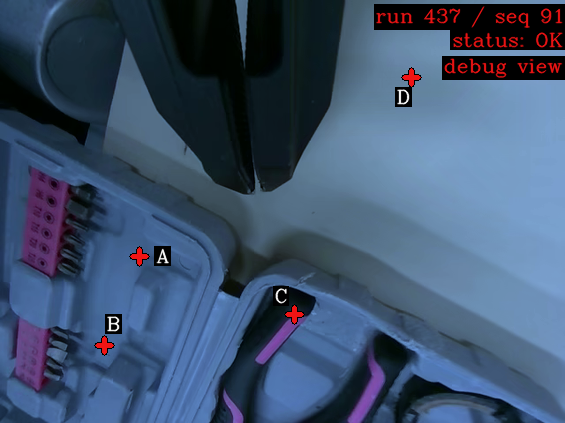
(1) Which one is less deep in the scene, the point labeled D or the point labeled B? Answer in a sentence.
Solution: In the depth comparison of the point labeled D and the point labeled B, the closer one is the point labeled D.
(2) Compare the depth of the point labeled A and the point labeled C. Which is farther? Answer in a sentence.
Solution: From the camera's viewpoint, the farther of the point labeled A and the point labeled C is the point labeled A.
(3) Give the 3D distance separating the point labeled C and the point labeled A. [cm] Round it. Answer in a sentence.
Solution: The actual distance between the point labeled C and the point labeled A is close to 7cm.
